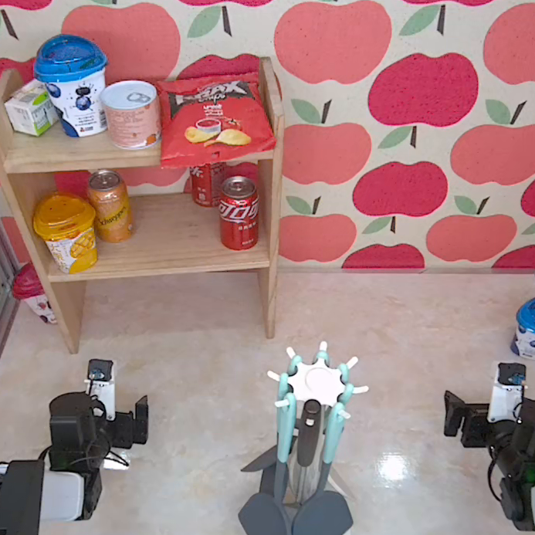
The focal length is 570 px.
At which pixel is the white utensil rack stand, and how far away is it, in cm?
(313, 407), 54.6 cm
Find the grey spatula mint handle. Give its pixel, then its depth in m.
(328, 518), 0.774 m
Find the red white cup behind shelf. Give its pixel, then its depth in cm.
(27, 286), 107.0 cm
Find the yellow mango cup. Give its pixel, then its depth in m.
(71, 243), 0.880 m
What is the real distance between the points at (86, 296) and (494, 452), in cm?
83.5
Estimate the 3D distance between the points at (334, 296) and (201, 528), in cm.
55.6
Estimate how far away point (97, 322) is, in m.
1.160
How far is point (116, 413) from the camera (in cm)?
86.5
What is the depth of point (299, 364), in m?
0.592
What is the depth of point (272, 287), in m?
1.008
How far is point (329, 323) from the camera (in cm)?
114.3
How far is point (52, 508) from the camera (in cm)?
61.9
